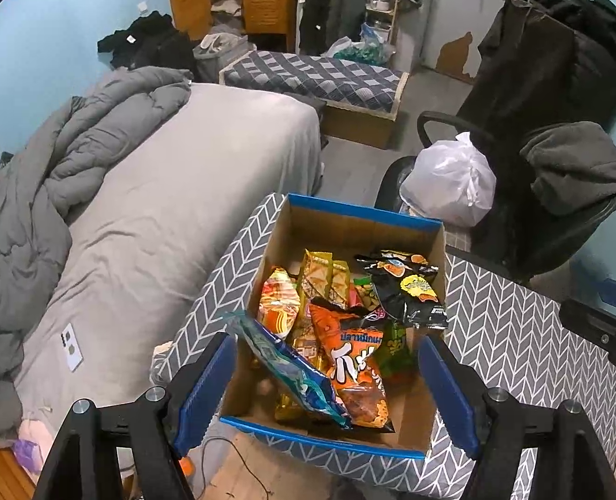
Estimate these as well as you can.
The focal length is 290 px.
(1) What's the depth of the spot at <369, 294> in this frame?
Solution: Roughly 0.322 metres.
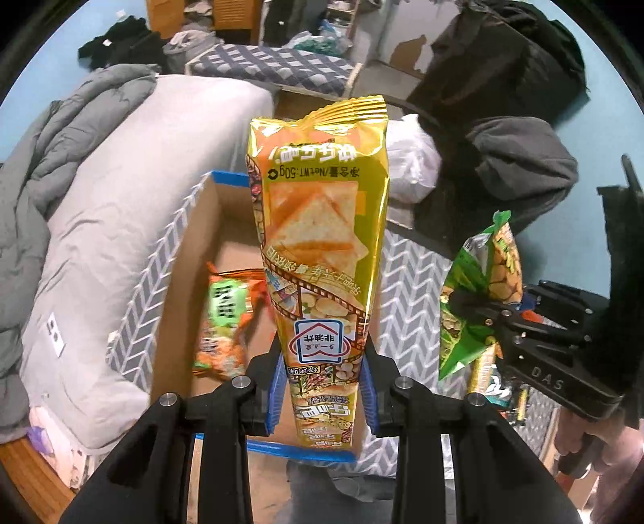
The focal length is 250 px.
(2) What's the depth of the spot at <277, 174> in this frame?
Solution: Roughly 0.065 metres.
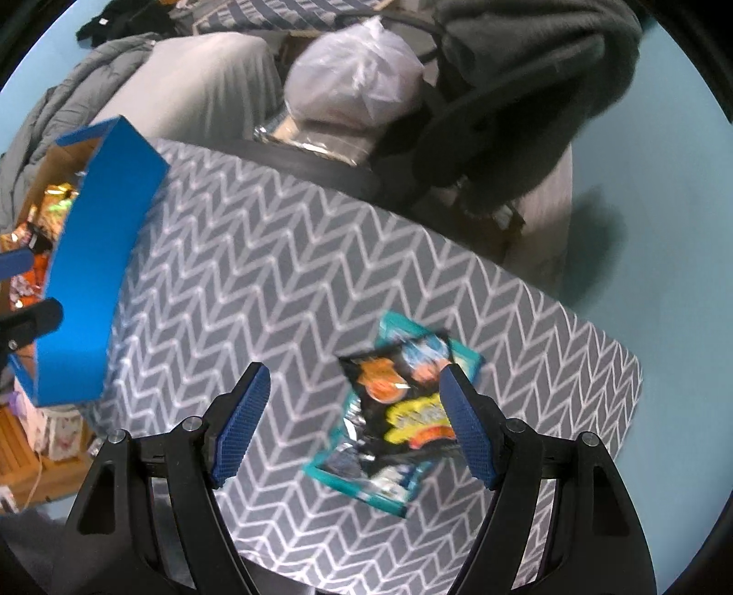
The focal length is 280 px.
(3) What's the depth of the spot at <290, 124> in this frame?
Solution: Roughly 0.477 metres.
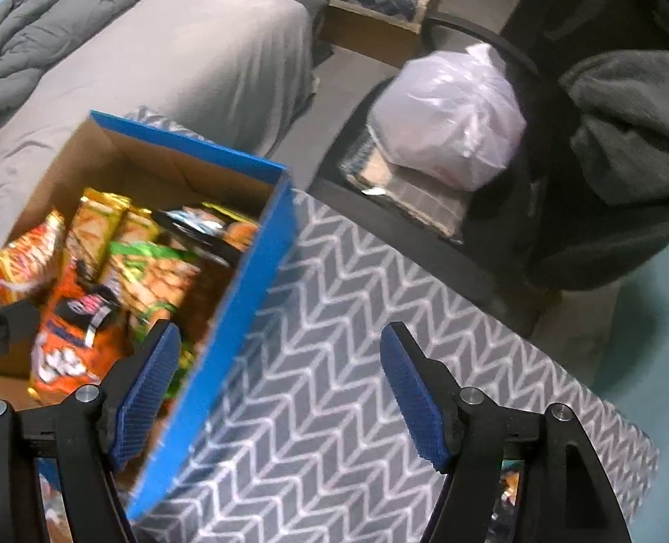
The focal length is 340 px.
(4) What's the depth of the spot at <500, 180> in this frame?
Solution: Roughly 0.614 metres.
